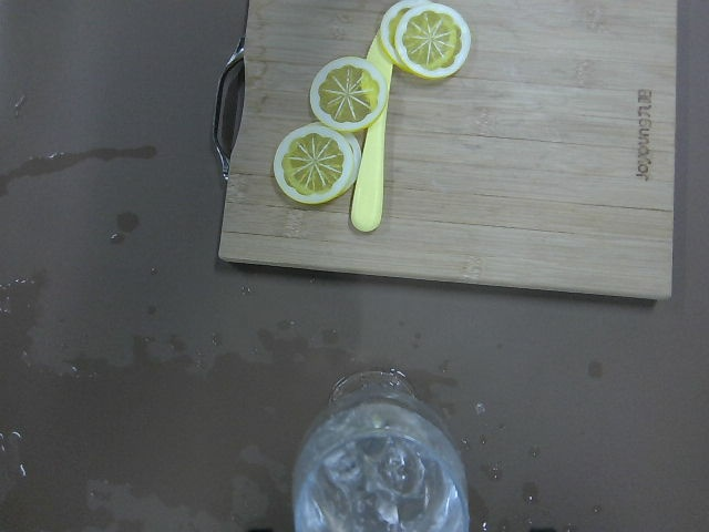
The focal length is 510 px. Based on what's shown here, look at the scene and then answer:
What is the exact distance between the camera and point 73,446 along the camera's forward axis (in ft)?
1.247

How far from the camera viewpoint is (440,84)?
1.276 ft

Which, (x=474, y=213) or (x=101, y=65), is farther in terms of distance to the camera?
(x=101, y=65)

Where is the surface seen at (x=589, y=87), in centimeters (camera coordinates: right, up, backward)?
(17.6, 13.4, -38.6)

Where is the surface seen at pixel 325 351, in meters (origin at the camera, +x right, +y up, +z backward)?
(-0.023, -0.066, -0.384)

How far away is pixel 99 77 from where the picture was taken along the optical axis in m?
0.415

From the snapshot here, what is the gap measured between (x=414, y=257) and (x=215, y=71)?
8.66 inches

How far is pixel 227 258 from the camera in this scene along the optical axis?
378mm

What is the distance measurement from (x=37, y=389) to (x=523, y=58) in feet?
1.464

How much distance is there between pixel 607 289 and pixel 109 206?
0.382 m

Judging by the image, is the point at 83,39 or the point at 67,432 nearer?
the point at 67,432

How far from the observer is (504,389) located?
1.237ft

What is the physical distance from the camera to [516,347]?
380mm

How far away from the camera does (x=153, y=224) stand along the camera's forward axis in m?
0.399

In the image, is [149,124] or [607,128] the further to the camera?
[149,124]

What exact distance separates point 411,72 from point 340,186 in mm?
102

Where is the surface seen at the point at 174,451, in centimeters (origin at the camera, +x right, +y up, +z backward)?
(-13.4, -13.8, -37.8)

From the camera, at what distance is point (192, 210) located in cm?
39.9

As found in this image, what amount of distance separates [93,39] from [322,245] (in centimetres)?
25.9

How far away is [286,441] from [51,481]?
17.7 centimetres

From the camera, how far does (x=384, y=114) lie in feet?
1.248
